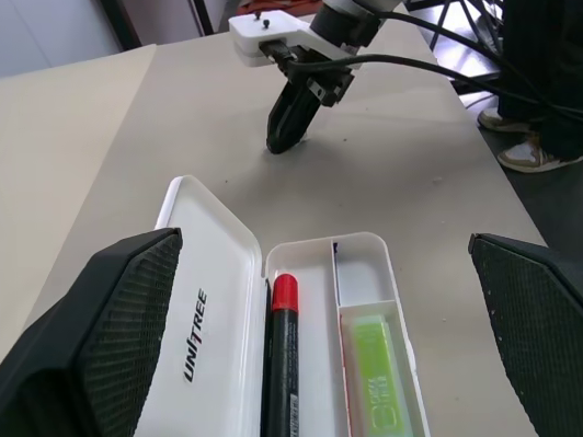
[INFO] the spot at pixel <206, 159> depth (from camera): 42.4 cm
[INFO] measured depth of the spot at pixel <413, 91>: 44.0 cm
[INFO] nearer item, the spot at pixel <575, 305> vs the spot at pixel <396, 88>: the spot at pixel <575, 305>
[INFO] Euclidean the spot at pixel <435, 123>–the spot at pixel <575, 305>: 35.7 cm
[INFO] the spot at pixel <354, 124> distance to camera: 42.0 cm
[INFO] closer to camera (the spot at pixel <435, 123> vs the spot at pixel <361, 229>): the spot at pixel <361, 229>
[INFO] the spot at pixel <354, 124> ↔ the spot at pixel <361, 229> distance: 14.2 cm
